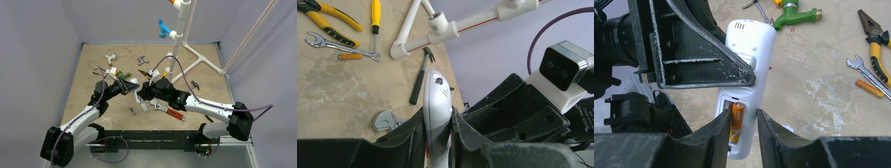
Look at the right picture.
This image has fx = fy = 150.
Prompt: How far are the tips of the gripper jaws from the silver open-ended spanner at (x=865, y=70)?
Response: 10.0 inches

